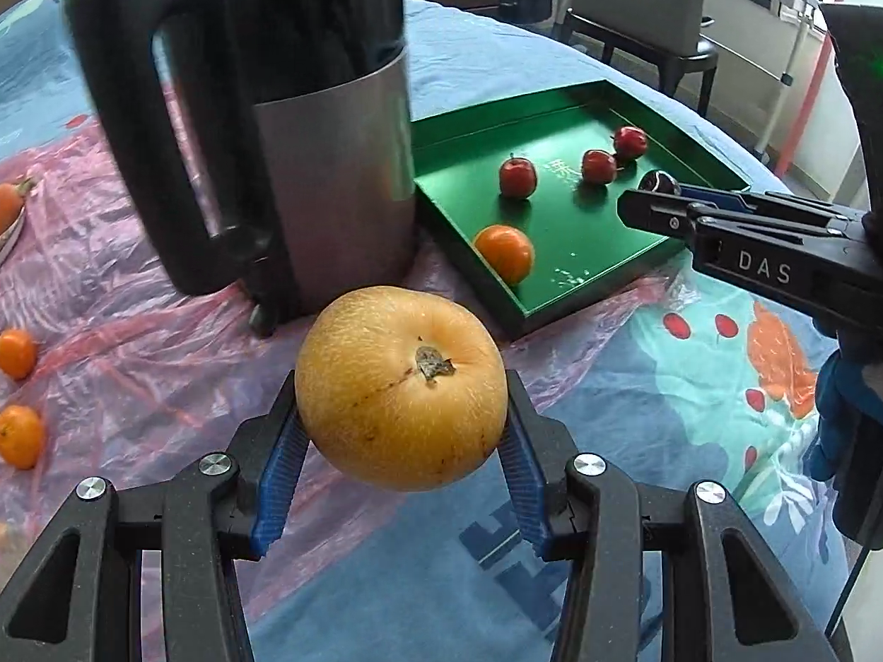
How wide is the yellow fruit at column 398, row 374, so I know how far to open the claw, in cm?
5.0 centimetres

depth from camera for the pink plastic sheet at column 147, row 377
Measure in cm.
24.4 centimetres

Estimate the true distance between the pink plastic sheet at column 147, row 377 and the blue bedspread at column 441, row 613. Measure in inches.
8.8 inches

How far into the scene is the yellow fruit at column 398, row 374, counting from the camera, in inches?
3.5 inches

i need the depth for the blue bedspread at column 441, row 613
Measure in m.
0.160 metres

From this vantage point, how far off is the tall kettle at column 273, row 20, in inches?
5.8 inches

